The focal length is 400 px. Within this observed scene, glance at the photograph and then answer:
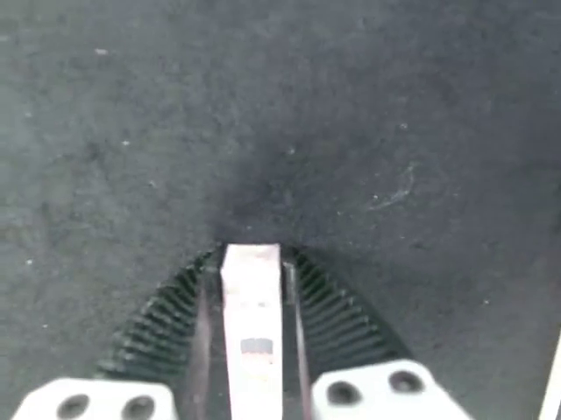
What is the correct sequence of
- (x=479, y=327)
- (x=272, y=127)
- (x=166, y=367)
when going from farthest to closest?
(x=479, y=327)
(x=272, y=127)
(x=166, y=367)

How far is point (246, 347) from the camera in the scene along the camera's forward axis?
0.122 meters

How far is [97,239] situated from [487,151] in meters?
0.112

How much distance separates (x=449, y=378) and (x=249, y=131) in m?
0.111

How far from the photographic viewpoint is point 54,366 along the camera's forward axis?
0.456ft

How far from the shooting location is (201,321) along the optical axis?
9.8 centimetres

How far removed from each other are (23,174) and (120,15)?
51 millimetres

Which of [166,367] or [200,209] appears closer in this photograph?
[166,367]

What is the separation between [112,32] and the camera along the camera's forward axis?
93mm

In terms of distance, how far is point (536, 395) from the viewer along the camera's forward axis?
144 mm

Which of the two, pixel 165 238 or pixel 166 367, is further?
pixel 165 238

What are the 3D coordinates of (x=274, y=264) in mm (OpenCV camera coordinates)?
(0, 17, 112)

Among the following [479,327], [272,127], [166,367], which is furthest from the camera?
[479,327]

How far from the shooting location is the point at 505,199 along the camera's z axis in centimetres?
11.1

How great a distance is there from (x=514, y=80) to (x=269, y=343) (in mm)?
98

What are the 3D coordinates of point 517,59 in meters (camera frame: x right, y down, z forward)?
(0.058, -0.035, 0.096)

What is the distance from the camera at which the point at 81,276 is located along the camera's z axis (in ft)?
0.403

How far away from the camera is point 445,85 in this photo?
0.098 metres

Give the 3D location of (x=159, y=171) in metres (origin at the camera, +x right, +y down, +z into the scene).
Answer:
(-0.031, -0.009, 0.108)

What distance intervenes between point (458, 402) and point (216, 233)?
0.109 m

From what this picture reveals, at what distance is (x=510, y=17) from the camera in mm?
92

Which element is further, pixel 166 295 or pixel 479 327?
pixel 479 327

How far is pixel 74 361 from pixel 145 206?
0.068 meters
